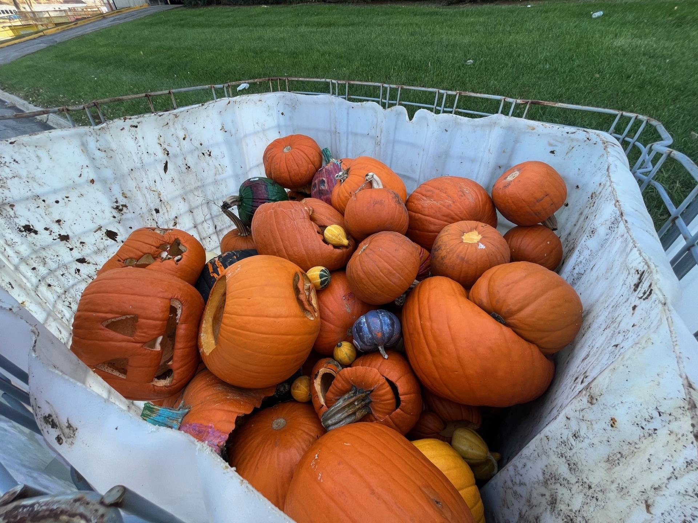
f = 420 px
**Let me know the depth of the orange pumpkin at 469,348.
A: 77.0 centimeters
B: 21.0 centimeters
C: 32.4 centimeters
D: 50.0 centimeters**
A

**Give me the depth of the purple painted pumpkin at 325,178.
A: 121.3 centimeters
B: 253.9 centimeters**
A

**Work out how far the carved jack-o-lantern at 139,332 is from the camera's viewpoint.
A: 266.2 centimeters
B: 83.8 centimeters
C: 149.3 centimeters**
B

**Verify: the spot at pixel 35,224 has smaller depth from the camera than the spot at pixel 530,320.
A: No
B: Yes**
A

**Report the point-to-point distance between the purple painted pumpkin at 325,178 and the orange pumpkin at 469,348.
A: 225.5 centimeters
B: 122.4 centimeters
C: 66.4 centimeters**
C

**Measure the spot at pixel 530,320 to the carved jack-o-lantern at 139,332, straight line.
A: 44.7 centimeters
B: 75.3 centimeters**
B

**If I'm looking through this camera, how far away is the spot at pixel 366,352?
A: 91.5 centimeters
B: 45.3 centimeters
C: 185.1 centimeters
D: 22.4 centimeters**
A

